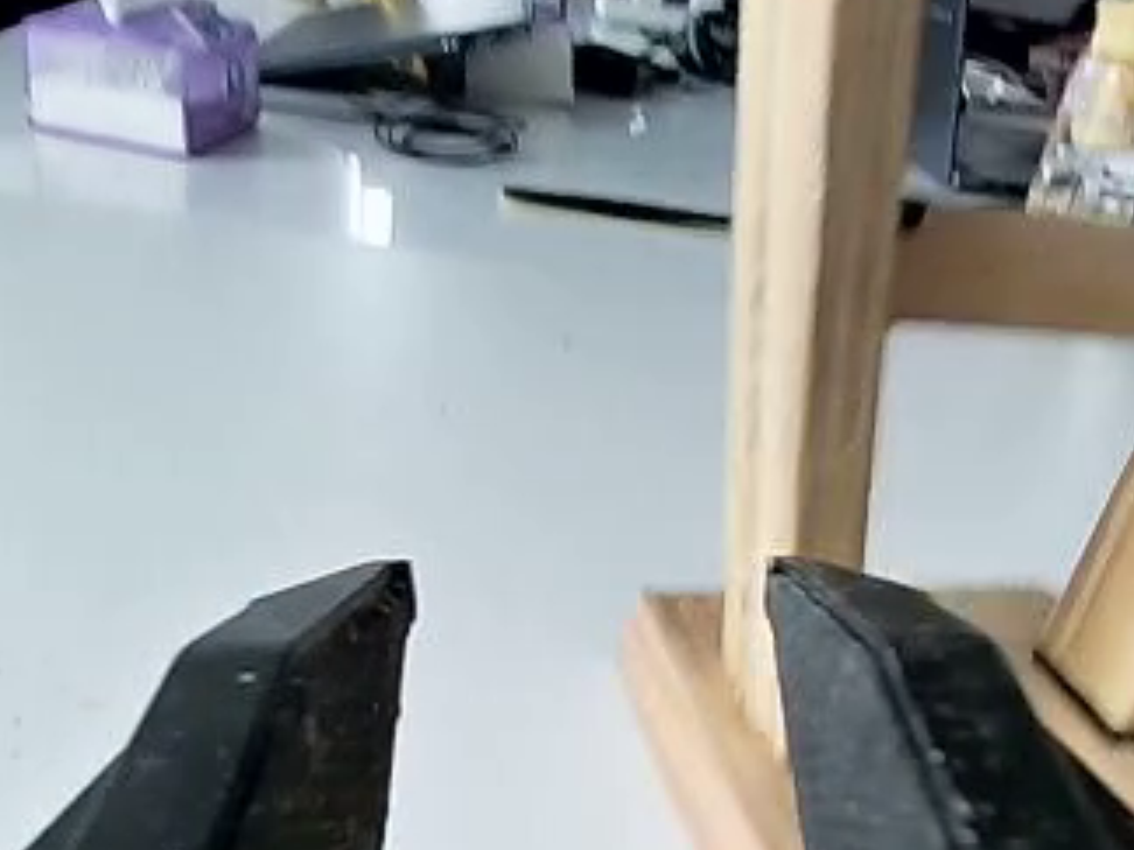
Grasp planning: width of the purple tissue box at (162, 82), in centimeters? 7.4cm
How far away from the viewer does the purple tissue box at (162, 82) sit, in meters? 0.601m
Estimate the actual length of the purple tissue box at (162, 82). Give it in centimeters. 12.9cm
